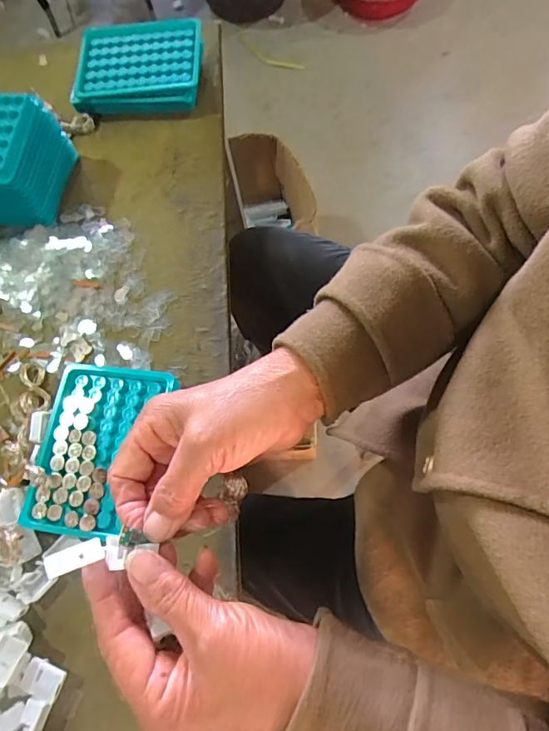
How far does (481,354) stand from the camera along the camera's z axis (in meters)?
0.273

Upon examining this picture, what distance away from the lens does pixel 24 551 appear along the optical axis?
0.341 meters

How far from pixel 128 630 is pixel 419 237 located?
0.281 metres

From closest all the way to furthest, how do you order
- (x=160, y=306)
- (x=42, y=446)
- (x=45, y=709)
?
1. (x=45, y=709)
2. (x=42, y=446)
3. (x=160, y=306)

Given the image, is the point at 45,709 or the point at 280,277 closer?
the point at 45,709

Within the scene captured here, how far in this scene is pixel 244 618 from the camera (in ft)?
0.732

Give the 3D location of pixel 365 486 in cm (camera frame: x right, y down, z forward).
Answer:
(8.5, 11.3, 42.9)

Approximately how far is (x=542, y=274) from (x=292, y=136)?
1.341 m

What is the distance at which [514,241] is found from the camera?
0.279m

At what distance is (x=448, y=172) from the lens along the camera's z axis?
4.284 ft

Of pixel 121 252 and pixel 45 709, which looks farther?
pixel 121 252

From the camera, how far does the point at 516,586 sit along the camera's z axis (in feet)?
0.676

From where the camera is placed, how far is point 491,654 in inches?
12.37

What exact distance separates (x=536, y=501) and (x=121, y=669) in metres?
0.211

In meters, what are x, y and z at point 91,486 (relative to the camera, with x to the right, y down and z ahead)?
(-0.136, 0.090, 0.344)

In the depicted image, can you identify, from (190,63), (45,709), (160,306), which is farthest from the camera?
(190,63)

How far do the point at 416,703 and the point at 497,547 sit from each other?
82 millimetres

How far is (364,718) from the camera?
206mm

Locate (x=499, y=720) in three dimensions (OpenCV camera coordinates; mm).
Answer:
(107, 168, 218)

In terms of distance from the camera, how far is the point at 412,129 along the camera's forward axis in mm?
1330

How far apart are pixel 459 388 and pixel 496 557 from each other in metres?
0.092

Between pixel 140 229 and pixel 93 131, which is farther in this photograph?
pixel 93 131

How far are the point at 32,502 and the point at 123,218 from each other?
0.871 ft
